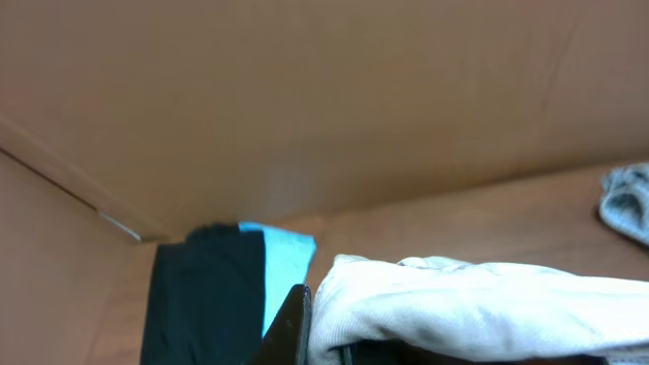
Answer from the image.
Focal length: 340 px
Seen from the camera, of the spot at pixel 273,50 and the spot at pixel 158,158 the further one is the spot at pixel 158,158.
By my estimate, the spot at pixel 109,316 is 71.3 centimeters from the camera.
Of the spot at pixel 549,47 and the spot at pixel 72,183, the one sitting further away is the spot at pixel 72,183.
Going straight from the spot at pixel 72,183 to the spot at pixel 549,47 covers 83.2 centimeters.
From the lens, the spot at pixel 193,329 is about 62.9 centimeters away.
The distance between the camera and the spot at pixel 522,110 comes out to 56.1 centimeters.
